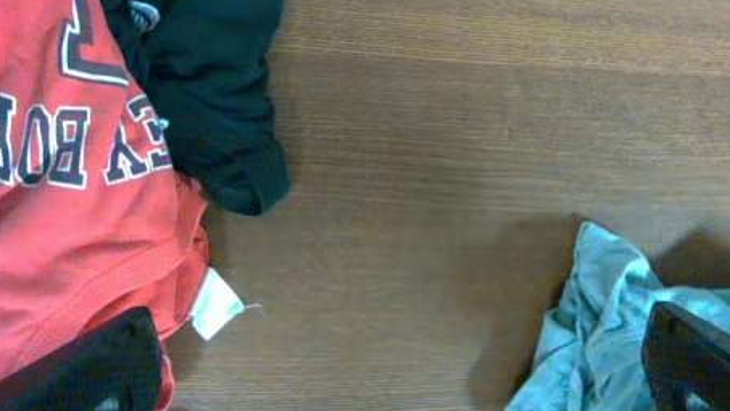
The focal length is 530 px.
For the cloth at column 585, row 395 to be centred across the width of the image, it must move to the left.
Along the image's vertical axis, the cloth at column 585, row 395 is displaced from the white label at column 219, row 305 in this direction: down.
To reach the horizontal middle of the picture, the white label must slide right.
